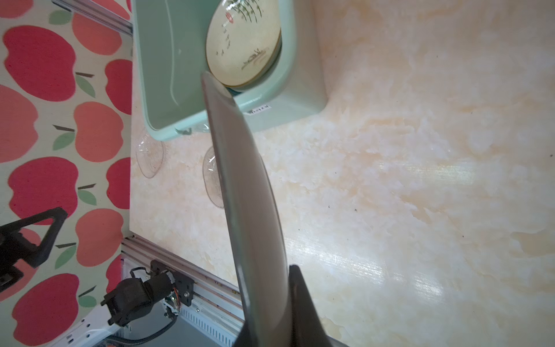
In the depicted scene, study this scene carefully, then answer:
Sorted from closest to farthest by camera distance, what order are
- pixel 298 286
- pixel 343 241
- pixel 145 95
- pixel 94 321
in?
1. pixel 298 286
2. pixel 145 95
3. pixel 343 241
4. pixel 94 321

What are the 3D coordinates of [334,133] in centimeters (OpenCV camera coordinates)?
(9.4, -5.3, 34.1)

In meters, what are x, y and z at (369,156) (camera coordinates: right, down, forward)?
(0.144, -0.015, 0.314)

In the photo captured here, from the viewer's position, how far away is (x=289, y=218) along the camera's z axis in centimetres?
38.8

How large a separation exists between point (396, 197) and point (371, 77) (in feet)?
0.589

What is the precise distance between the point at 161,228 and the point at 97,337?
0.251 m

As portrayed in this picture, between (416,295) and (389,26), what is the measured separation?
0.381m

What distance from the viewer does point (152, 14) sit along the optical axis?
31.2 cm

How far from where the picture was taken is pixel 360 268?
0.326 metres

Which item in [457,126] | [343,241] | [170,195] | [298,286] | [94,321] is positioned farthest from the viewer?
[170,195]

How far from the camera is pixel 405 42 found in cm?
28.7

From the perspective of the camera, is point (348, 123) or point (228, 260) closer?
point (348, 123)

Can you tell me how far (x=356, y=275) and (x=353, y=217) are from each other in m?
0.092

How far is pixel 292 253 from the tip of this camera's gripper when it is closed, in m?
0.314

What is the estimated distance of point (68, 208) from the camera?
2.001 feet

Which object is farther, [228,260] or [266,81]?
[228,260]

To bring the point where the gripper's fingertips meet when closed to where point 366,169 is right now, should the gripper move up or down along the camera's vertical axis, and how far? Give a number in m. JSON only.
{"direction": "up", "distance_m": 0.045}

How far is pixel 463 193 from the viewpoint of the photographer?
25.9cm

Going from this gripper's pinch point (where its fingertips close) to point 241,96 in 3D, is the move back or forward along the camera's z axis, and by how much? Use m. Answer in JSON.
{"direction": "forward", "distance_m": 0.100}

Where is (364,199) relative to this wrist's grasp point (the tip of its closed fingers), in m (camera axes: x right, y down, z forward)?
(0.138, 0.002, 0.226)

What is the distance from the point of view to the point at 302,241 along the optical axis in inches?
14.78

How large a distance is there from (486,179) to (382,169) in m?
0.119

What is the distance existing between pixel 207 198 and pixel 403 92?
46.7 centimetres

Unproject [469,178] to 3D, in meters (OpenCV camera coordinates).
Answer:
(0.249, 0.017, 0.256)

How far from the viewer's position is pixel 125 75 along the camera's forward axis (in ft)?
2.375

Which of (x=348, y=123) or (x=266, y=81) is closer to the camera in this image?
(x=266, y=81)

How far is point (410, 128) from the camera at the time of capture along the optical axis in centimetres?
28.6
